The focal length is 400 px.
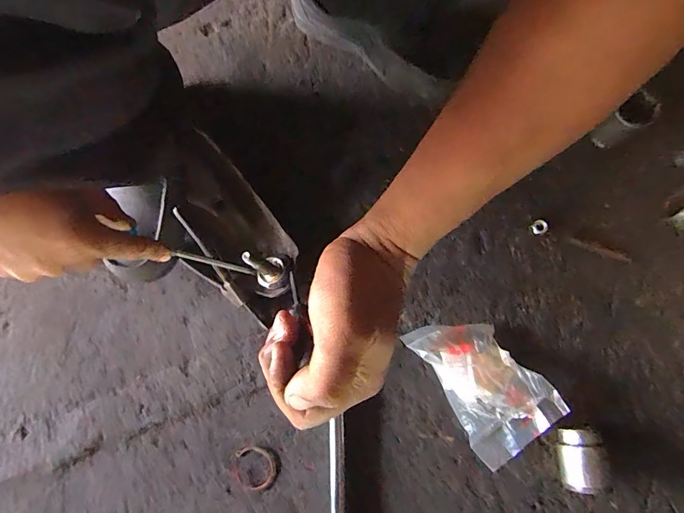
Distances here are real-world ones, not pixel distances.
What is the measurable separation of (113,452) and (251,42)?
1.906ft

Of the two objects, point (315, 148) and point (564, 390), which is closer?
point (564, 390)

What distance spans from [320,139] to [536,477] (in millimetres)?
495

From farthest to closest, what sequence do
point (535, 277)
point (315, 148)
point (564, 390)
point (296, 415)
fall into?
point (315, 148) → point (535, 277) → point (564, 390) → point (296, 415)

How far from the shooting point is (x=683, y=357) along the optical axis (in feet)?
1.525

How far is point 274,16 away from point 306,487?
0.651m

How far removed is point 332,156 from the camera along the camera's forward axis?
0.555m

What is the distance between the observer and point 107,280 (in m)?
0.509

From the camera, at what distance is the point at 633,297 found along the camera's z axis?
0.481 meters

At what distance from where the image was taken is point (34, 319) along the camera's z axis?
1.647 ft

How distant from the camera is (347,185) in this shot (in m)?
0.537

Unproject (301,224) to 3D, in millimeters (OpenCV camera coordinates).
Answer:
(-57, -45, 555)

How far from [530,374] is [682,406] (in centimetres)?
18.3

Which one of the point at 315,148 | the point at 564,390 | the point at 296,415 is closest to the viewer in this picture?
the point at 296,415

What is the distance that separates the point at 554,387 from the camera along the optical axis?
1.444 feet

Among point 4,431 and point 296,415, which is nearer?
point 296,415

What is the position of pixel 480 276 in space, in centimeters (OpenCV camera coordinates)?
(17.3, 2.5, 49.4)

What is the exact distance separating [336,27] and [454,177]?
1.322ft

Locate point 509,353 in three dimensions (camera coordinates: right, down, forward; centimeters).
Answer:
(19.1, 11.0, 45.1)

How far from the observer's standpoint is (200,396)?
46.6cm

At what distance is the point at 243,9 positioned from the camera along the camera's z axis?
610 mm

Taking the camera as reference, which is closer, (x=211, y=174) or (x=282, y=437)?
(x=282, y=437)

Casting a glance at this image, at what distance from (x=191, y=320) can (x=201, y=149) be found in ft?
0.716
